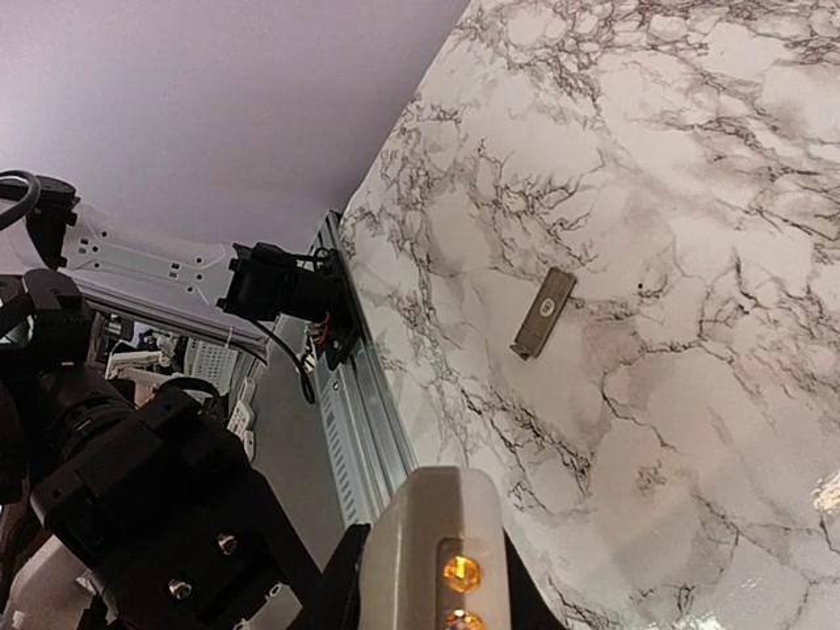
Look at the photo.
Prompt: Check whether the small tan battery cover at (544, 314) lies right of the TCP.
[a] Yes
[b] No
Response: a

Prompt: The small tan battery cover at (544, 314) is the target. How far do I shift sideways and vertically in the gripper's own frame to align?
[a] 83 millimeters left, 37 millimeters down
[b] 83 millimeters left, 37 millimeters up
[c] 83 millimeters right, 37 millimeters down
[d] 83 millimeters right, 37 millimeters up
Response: c

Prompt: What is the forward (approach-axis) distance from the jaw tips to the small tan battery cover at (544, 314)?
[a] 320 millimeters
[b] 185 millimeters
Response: b

